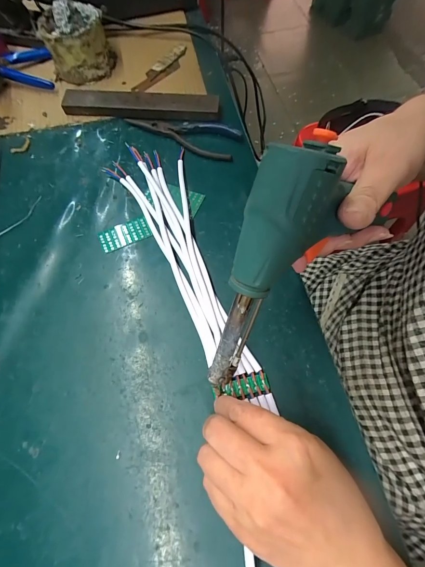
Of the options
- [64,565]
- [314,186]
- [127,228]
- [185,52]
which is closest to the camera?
[314,186]

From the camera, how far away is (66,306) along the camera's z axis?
28.8 centimetres

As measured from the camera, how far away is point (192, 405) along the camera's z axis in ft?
0.81

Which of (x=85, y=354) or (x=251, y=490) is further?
(x=85, y=354)

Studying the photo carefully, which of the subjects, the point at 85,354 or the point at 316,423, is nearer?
the point at 316,423

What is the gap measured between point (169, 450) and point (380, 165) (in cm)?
25.8

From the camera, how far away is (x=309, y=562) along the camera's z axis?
160 mm

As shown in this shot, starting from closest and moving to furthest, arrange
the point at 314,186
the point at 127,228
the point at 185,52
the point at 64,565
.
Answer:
the point at 314,186 → the point at 64,565 → the point at 127,228 → the point at 185,52

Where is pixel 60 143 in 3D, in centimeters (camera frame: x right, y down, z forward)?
(-20.6, -18.7, 38.4)

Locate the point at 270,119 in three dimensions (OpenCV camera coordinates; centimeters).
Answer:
(27.4, -78.1, 140.6)

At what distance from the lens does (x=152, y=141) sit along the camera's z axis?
38.4 cm

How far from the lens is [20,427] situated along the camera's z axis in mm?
242

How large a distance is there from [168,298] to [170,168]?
177mm

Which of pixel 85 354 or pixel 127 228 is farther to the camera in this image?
pixel 127 228

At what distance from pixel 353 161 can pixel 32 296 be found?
0.31 meters

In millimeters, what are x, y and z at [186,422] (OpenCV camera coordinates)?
(-23, 120, 241)

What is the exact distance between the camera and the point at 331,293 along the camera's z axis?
0.37 meters

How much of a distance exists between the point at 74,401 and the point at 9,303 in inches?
5.06

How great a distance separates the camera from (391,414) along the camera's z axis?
268mm

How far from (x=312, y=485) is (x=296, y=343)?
0.12 meters

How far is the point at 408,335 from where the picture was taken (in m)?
0.23

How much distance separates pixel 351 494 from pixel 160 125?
42.0cm

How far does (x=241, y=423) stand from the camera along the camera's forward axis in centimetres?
19.2
